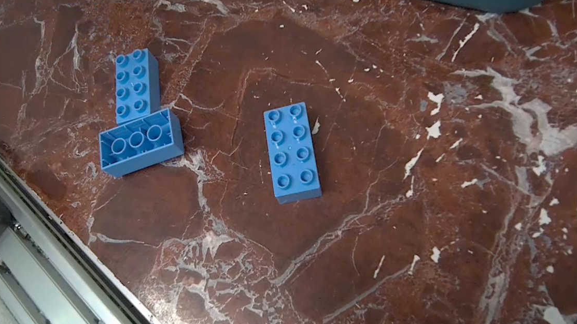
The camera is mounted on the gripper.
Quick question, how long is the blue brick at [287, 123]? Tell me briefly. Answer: That's around 0.066 metres.
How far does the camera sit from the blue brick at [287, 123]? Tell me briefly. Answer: The depth is 0.256 metres.
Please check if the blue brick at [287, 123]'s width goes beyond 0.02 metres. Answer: yes
